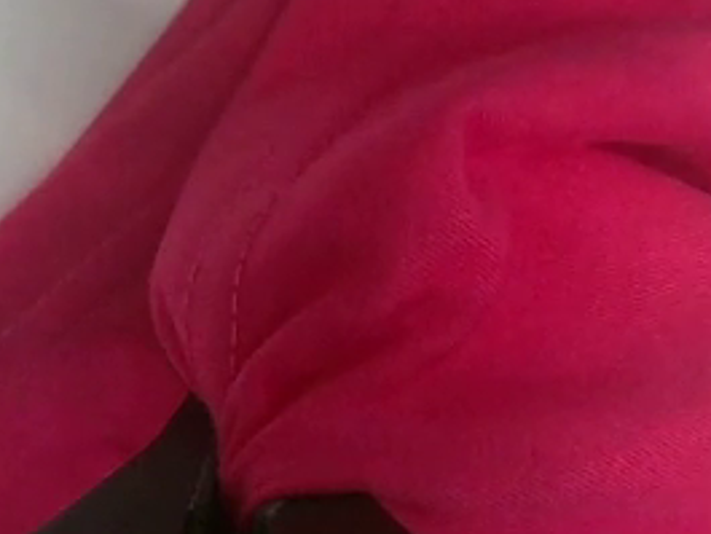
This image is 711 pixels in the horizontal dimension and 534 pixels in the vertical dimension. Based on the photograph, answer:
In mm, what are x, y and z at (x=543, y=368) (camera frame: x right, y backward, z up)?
(24, -139, -13)

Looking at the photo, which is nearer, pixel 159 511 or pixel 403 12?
pixel 159 511

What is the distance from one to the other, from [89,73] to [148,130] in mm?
11

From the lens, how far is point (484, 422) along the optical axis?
0.13 meters

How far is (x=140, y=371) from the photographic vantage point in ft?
0.49

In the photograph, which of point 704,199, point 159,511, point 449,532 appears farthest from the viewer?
point 704,199

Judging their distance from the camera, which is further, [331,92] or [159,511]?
[331,92]

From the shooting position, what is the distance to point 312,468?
101mm

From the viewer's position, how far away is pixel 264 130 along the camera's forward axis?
13.8cm

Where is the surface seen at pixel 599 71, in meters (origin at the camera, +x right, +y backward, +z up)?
(0.033, -0.145, 0.027)

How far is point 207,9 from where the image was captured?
14.4cm

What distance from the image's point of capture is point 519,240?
0.14m

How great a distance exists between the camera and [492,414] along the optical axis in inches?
5.18

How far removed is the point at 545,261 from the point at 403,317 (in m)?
0.03

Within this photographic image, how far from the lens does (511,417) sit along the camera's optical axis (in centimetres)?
13.3

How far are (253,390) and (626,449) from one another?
0.05 metres

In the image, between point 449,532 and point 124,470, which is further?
point 449,532

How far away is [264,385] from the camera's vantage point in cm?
12.1

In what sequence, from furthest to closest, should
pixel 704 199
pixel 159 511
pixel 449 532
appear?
pixel 704 199 → pixel 449 532 → pixel 159 511

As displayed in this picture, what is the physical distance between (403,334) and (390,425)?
0.01 meters

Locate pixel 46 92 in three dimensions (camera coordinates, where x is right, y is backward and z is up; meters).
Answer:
(-0.042, -0.142, 0.024)

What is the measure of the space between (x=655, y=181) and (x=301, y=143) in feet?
0.17

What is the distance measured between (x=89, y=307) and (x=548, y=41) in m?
0.07
